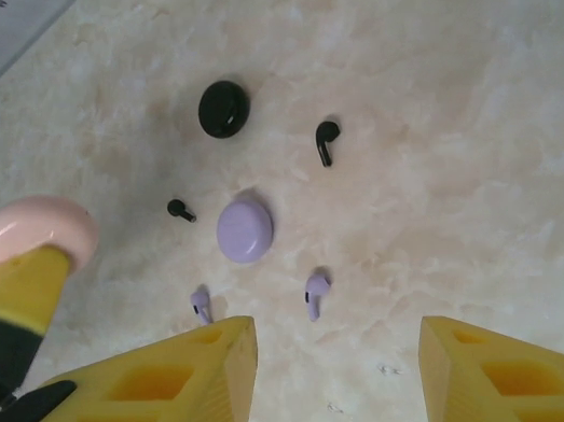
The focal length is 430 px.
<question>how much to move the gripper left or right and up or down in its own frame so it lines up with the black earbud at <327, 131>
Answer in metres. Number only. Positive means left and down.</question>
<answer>[0.006, 0.030]</answer>
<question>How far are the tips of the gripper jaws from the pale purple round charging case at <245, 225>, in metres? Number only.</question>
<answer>0.237</answer>
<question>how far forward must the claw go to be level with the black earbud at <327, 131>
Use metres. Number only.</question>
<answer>0.217</answer>
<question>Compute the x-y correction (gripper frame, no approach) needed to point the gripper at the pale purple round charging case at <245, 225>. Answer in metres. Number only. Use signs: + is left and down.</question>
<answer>[0.068, 0.100]</answer>
